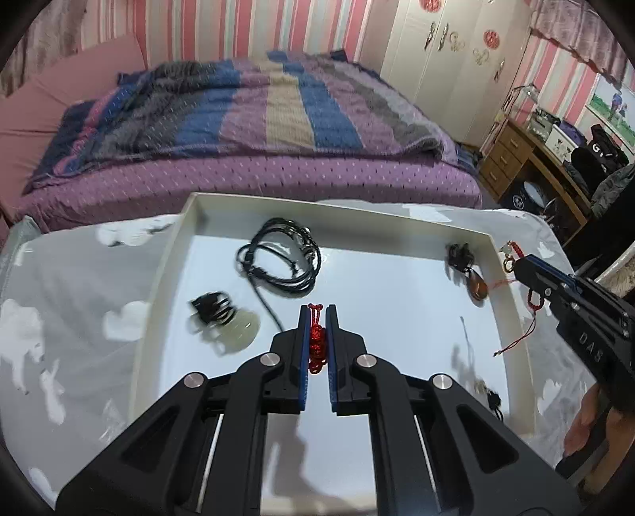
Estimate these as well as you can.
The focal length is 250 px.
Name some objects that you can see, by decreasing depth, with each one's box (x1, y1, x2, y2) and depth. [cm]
striped blanket: [27, 51, 443, 190], 91.1 cm
purple bed: [18, 154, 482, 231], 63.8 cm
black cord bundle: [447, 243, 475, 273], 23.4 cm
brown pendant: [467, 269, 489, 301], 22.5 cm
white tray: [129, 193, 535, 514], 22.2 cm
black cord bundle: [236, 218, 321, 332], 20.3 cm
black cord bundle: [190, 292, 237, 325], 16.2 cm
black cord bundle: [486, 388, 504, 422], 15.8 cm

